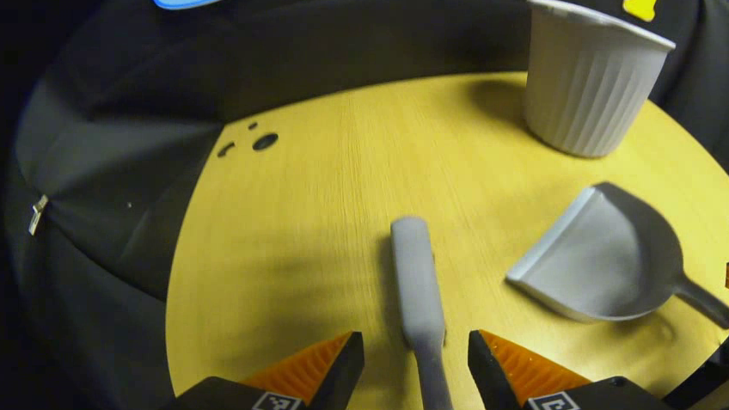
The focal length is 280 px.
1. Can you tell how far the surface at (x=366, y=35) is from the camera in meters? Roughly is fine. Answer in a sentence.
It's 0.37 m away.
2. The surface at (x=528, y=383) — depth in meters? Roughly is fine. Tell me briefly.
Depth: 0.07 m.
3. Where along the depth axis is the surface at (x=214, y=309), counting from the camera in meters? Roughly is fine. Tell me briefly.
Close to 0.28 m.
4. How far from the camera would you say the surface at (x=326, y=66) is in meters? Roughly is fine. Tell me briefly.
Maybe 0.42 m.
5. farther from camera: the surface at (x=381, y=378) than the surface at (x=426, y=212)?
no
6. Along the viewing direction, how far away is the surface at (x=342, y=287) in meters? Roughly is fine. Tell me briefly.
Maybe 0.27 m.
